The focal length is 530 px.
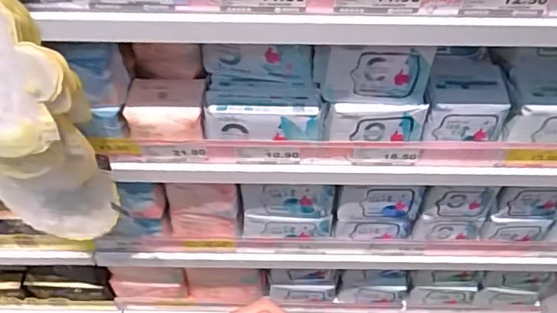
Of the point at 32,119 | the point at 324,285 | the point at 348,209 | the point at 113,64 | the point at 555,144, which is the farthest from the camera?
the point at 324,285

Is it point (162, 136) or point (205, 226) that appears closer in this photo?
point (162, 136)

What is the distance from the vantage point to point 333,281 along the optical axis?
1129 millimetres

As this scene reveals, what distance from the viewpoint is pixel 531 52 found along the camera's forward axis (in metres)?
0.785

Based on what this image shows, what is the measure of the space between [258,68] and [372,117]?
173 mm

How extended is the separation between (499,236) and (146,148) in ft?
2.120

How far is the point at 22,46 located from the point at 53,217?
348 millimetres

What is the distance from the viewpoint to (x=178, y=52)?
767 mm

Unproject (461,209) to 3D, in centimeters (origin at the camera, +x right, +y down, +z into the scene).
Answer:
(31.0, 9.0, 89.6)

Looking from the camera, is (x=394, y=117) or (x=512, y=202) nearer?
(x=394, y=117)

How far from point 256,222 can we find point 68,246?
358mm

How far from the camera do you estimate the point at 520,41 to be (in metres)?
0.596

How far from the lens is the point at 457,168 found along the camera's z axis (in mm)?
790

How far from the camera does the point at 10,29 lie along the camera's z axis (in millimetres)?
548

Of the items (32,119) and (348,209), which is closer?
(32,119)

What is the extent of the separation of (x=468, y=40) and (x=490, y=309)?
834mm

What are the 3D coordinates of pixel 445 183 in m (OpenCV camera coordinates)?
(0.252, 0.040, 0.801)

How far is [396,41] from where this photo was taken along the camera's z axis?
1.938 ft

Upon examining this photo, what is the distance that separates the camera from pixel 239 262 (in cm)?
99.0

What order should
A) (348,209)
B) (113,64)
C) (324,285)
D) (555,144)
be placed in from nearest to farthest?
(113,64)
(555,144)
(348,209)
(324,285)

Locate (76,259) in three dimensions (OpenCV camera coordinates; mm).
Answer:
(-375, 191, 982)

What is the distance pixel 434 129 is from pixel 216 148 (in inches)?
12.27

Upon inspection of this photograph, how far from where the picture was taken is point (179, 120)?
719 millimetres
